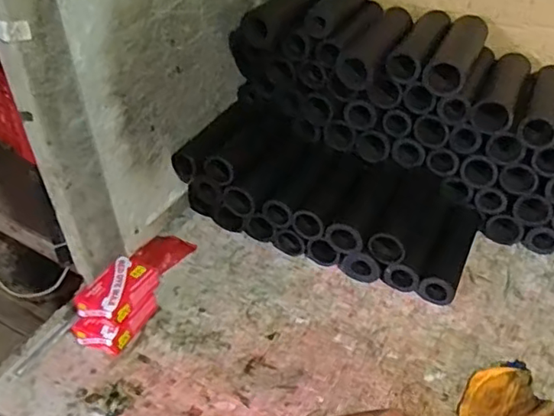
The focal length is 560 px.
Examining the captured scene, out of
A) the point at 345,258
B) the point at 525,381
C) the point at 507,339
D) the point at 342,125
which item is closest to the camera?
the point at 525,381

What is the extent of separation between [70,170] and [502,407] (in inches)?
22.89

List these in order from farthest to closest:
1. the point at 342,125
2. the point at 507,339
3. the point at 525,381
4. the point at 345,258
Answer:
1. the point at 342,125
2. the point at 345,258
3. the point at 507,339
4. the point at 525,381

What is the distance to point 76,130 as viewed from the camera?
0.675 m

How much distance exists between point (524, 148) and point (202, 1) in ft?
1.676

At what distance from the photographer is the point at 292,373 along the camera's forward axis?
2.289 feet

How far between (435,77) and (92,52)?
17.65 inches

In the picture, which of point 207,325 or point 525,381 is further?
point 207,325

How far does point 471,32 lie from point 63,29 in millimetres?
577

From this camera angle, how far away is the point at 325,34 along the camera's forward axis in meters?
0.840

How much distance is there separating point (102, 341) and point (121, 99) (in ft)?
1.017

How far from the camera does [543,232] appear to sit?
2.726ft

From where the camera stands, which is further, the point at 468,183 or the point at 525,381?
the point at 468,183

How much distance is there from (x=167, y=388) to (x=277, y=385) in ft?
0.429

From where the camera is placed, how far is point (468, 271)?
2.719 feet

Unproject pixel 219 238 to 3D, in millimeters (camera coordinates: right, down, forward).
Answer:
(-92, 49, 909)

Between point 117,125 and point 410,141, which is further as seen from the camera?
point 410,141

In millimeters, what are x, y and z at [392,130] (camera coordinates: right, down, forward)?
(181, -122, 873)

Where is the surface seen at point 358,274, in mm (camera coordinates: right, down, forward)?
(120, 98, 820)

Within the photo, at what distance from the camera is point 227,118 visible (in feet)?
3.173

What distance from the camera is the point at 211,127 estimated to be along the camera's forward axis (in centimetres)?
93.6

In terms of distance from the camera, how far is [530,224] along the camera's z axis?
83.5 centimetres

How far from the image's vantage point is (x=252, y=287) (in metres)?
0.819
